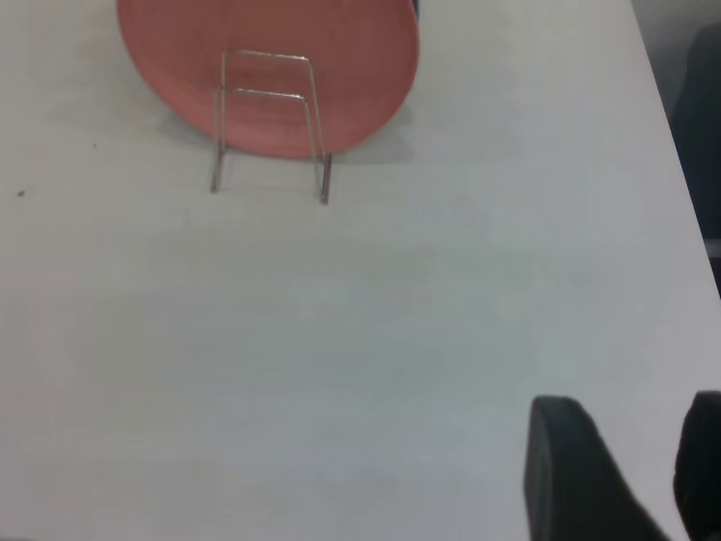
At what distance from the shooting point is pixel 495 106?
0.59 metres

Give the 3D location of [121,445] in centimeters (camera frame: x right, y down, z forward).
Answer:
(-14.5, 10.6, 41.9)

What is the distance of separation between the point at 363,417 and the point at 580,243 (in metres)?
0.22

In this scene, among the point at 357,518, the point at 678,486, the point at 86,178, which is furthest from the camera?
the point at 86,178

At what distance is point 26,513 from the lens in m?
0.40

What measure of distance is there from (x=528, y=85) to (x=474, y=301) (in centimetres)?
23.1

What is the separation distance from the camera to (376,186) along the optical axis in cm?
54.0

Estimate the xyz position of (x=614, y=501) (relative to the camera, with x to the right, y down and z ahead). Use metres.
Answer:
(0.033, 0.030, 0.090)

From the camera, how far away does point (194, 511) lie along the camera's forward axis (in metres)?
0.40

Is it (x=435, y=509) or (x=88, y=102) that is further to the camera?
(x=88, y=102)

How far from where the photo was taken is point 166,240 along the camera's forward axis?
0.50 meters

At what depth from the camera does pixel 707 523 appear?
0.12 meters

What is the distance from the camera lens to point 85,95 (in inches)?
22.36

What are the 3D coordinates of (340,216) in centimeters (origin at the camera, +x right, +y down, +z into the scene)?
(-1.5, -4.1, 52.2)

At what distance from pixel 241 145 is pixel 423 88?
0.560ft

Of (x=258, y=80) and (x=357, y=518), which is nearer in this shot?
(x=357, y=518)

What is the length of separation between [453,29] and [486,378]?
13.70 inches

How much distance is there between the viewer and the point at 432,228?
52.3cm

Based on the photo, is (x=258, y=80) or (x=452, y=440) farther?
(x=258, y=80)

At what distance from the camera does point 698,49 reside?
80.4cm

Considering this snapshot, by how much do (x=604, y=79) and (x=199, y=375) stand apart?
438 millimetres

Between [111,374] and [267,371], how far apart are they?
9.9cm

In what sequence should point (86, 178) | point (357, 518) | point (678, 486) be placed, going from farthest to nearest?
1. point (86, 178)
2. point (357, 518)
3. point (678, 486)
